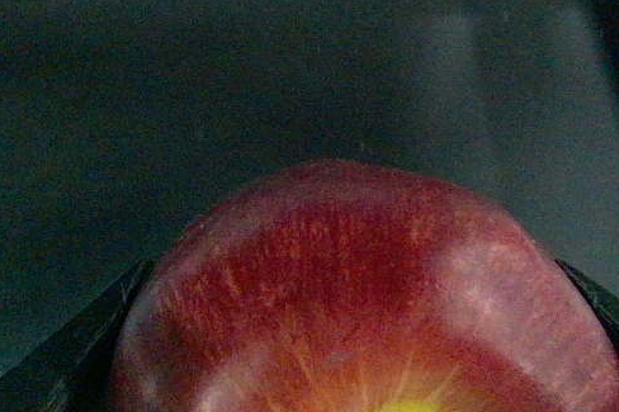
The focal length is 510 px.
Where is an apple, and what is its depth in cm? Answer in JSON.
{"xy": [354, 311], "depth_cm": 5.7}
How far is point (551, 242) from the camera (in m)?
0.376
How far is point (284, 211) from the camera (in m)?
0.064
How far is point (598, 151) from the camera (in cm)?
40.8
